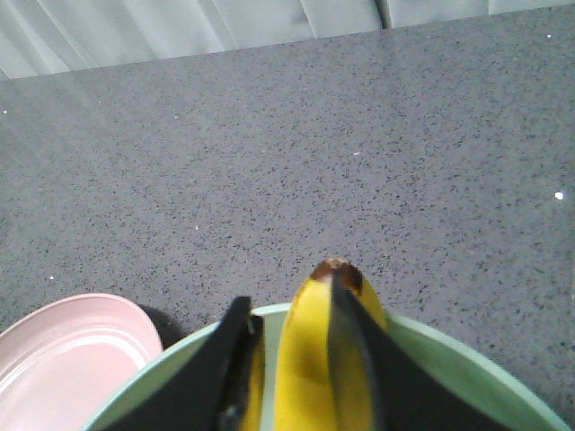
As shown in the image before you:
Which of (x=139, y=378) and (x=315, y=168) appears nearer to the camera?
(x=139, y=378)

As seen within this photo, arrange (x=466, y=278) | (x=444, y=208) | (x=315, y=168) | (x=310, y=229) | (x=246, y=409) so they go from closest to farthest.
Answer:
(x=246, y=409) < (x=466, y=278) < (x=444, y=208) < (x=310, y=229) < (x=315, y=168)

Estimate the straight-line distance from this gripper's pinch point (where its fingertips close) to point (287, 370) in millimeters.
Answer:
33

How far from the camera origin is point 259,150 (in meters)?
0.428

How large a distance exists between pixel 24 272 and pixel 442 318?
15.05 inches

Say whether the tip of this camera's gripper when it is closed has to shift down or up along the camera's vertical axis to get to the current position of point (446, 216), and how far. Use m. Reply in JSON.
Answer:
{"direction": "up", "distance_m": 0.024}

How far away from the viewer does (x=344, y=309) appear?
0.329 feet

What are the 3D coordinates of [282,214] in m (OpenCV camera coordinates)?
(-0.002, 0.007, 0.357)

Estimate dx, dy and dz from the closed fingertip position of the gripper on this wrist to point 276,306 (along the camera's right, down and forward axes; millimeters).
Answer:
(-6, 9, 62)

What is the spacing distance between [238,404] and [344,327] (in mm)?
27

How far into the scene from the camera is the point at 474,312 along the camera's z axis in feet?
0.818

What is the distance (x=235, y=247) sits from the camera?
0.349m

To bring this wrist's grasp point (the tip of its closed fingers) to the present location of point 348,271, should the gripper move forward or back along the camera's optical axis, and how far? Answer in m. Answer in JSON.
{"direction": "forward", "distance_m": 0.022}

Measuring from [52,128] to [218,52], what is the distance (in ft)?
0.868

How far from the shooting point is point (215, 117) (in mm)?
500

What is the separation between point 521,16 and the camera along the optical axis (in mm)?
423

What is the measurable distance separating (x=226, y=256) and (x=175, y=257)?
4.9 centimetres

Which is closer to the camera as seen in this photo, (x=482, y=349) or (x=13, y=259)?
(x=482, y=349)

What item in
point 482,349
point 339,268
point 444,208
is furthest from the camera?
point 444,208

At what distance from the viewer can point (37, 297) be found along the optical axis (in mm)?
395

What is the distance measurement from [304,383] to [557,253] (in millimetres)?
193

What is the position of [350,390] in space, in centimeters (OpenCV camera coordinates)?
(1.4, 3.9, 9.4)

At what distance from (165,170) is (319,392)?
36.6 centimetres

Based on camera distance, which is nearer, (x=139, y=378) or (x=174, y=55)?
(x=139, y=378)

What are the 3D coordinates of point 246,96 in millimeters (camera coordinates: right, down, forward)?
(-44, -125, 507)

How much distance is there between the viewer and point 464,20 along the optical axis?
453 mm

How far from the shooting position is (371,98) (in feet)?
1.381
